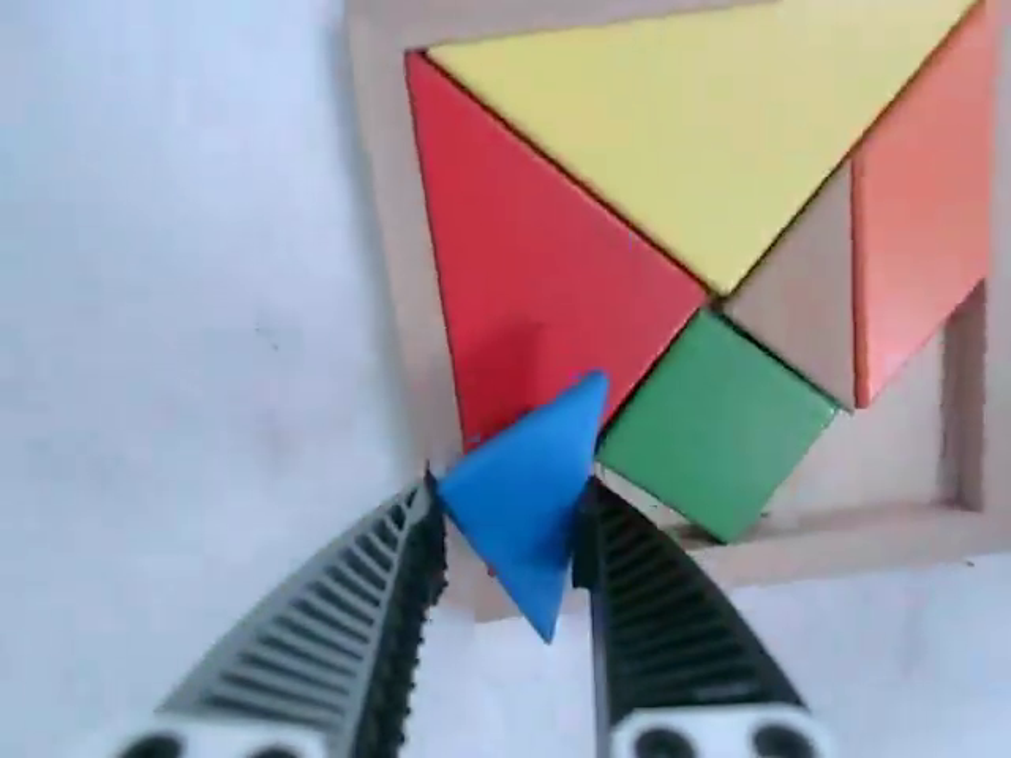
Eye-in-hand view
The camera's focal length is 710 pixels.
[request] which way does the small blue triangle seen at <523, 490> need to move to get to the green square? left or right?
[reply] Right.
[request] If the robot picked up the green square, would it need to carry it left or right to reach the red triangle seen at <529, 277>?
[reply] Left.
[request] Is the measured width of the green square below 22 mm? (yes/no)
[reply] No.
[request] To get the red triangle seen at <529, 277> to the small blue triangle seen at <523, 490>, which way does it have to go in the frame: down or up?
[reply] Down.
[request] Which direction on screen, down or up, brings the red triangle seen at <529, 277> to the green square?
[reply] Down.
